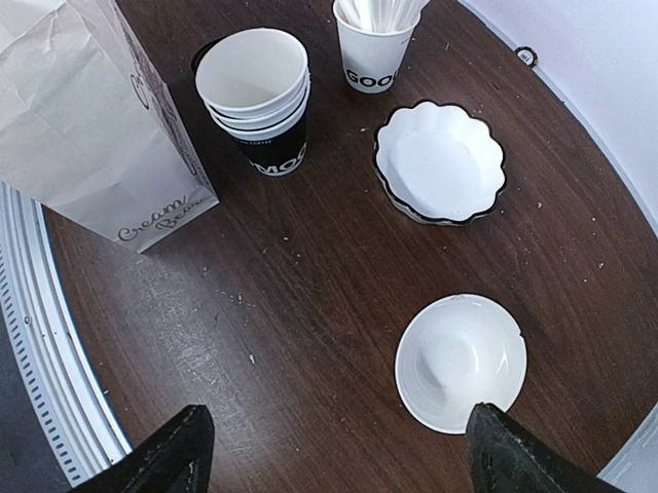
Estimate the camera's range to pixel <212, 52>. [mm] 244 mm
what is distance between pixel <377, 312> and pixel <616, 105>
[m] 0.432 m
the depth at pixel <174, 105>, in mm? 393 mm
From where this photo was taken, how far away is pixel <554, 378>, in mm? 310 mm
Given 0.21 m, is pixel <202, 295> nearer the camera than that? No
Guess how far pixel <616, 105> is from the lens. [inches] 13.6 in
